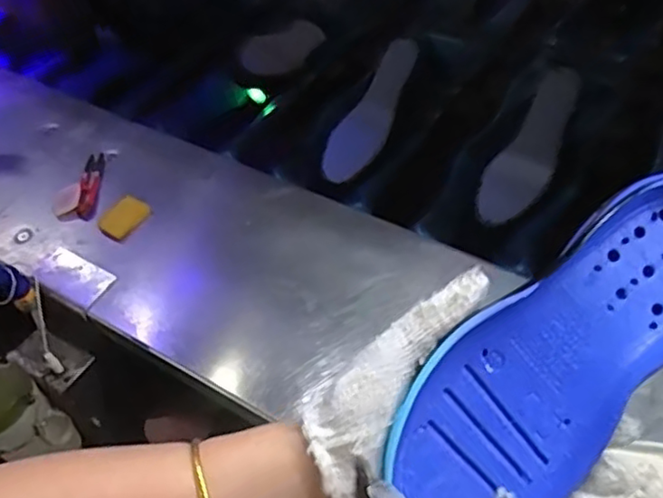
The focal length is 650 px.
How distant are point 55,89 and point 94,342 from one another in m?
0.410

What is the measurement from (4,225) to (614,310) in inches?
25.92

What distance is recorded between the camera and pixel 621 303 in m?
0.327

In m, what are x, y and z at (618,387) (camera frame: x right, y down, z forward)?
(0.139, 0.067, 0.316)

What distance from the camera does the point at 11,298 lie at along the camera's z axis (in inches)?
24.75

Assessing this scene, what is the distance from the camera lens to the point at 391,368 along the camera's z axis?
1.071ft

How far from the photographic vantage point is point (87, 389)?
2.200ft

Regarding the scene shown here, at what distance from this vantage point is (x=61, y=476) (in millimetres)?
317

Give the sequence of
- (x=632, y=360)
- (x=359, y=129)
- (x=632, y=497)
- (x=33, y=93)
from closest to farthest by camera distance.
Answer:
(x=632, y=360)
(x=632, y=497)
(x=359, y=129)
(x=33, y=93)

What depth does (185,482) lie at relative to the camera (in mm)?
326

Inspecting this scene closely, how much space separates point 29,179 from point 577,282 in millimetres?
671

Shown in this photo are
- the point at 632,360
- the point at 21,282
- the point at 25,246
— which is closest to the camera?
the point at 632,360

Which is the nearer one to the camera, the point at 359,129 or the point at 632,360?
the point at 632,360

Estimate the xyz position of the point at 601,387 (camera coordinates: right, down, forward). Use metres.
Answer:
(0.132, 0.068, 0.318)

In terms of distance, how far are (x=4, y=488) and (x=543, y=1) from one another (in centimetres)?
105.5

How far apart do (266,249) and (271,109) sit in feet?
1.017

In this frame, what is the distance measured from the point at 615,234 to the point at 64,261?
556 millimetres

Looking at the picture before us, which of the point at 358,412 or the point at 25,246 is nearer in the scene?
the point at 358,412

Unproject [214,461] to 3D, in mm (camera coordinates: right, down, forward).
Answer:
(-60, 109, 334)

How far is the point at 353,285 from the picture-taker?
63.2cm

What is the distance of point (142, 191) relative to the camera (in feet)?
2.427

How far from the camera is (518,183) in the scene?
2.406 feet
